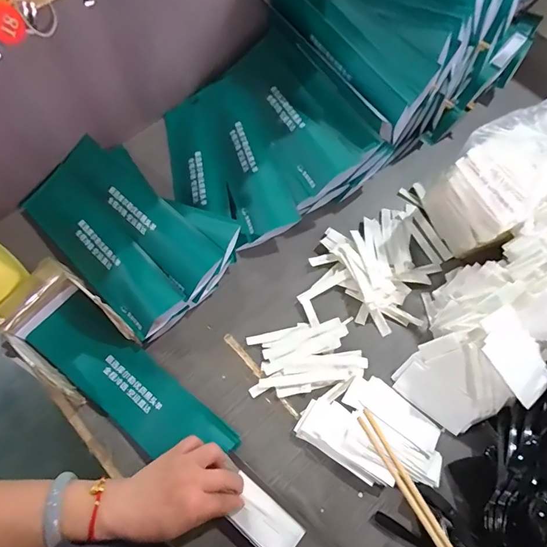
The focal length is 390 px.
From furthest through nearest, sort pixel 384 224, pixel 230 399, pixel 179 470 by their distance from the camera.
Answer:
pixel 384 224 > pixel 230 399 > pixel 179 470

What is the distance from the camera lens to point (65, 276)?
456 mm

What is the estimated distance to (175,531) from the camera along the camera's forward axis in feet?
1.101

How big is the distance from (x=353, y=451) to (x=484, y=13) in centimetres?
55.1

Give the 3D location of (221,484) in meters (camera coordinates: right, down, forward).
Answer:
(-0.053, 0.215, 0.368)

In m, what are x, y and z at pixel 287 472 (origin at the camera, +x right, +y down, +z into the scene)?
(0.016, 0.234, 0.427)

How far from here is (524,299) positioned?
1.378 feet

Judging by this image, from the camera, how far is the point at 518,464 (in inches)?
15.56

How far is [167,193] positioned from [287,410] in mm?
343

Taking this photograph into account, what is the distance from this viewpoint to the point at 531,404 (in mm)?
402

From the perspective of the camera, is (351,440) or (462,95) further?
(462,95)

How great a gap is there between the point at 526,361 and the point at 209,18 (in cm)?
59.3

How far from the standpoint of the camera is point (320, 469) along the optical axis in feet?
1.407

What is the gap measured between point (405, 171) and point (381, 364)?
0.298 metres

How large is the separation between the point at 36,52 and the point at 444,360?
56.9 centimetres

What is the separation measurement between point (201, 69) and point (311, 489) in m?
0.610

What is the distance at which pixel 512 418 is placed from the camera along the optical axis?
417 millimetres

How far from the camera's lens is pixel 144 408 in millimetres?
447

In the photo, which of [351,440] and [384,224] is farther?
[384,224]

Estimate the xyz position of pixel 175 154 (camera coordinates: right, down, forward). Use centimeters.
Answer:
(-14.6, -17.1, 60.4)

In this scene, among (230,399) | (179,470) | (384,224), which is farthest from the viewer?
(384,224)

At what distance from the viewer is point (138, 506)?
1.110 feet

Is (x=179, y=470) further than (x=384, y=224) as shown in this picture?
No
